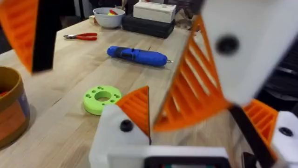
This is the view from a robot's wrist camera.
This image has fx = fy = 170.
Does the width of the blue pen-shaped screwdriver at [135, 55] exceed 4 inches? no
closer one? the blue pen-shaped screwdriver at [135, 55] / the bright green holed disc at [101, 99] the bright green holed disc
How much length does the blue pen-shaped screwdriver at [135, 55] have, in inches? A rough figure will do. around 9 inches
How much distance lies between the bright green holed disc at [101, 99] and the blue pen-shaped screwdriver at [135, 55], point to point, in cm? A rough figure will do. around 21 centimeters
